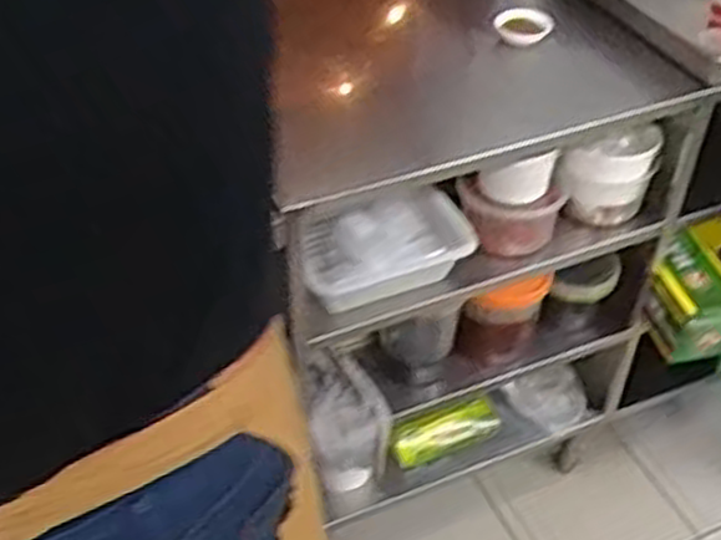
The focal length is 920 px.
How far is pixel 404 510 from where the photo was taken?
1678 millimetres

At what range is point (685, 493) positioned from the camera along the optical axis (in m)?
1.759

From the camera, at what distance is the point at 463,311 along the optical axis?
53.00 inches

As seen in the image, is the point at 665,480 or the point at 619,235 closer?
the point at 619,235

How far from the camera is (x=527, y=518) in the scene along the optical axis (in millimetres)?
1695

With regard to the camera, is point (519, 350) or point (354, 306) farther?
point (519, 350)

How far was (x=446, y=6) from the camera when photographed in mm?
1669

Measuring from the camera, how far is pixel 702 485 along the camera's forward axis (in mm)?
1768

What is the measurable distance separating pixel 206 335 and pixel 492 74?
0.802 meters

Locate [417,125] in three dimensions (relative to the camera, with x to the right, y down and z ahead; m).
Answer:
(0.084, -0.212, 1.355)

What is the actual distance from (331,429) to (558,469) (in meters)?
0.592

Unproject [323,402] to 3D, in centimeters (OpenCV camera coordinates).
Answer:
(-5.5, 19.5, 136.0)

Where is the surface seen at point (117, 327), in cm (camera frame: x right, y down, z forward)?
(-16.6, 4.0, 62.6)

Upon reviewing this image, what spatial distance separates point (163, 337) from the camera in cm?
64.7

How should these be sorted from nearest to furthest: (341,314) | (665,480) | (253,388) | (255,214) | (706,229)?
1. (255,214)
2. (253,388)
3. (341,314)
4. (706,229)
5. (665,480)

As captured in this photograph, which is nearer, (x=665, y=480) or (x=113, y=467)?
(x=113, y=467)

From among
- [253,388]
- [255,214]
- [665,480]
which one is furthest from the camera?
[665,480]

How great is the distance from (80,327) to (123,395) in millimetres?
83

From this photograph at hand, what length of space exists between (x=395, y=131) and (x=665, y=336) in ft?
1.783

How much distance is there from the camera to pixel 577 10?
4.132 feet

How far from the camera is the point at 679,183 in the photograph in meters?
1.314

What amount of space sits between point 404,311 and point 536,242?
0.724 feet

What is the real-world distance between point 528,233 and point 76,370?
30.39 inches
